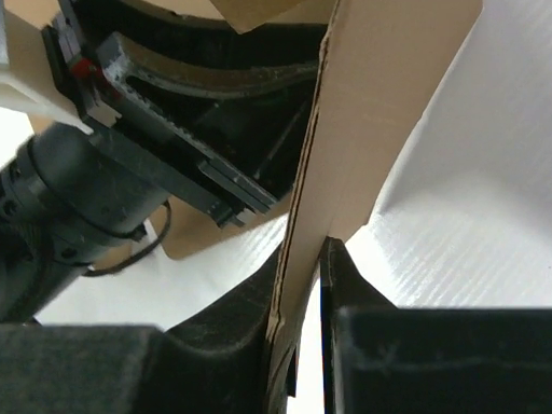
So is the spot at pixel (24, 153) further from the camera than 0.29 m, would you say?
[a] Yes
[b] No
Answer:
[b] No
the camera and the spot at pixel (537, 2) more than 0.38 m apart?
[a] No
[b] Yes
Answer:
[a] No
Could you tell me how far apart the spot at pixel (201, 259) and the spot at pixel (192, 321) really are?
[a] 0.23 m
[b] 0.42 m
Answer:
[a] 0.23 m
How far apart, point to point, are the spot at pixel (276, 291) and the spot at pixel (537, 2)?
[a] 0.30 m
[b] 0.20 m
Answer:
[b] 0.20 m
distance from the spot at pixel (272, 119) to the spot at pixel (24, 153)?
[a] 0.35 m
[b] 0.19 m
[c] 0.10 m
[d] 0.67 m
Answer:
[c] 0.10 m
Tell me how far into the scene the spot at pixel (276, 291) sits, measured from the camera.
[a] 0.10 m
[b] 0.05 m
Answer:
[a] 0.10 m
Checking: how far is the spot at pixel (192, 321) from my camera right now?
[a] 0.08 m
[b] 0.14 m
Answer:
[a] 0.08 m
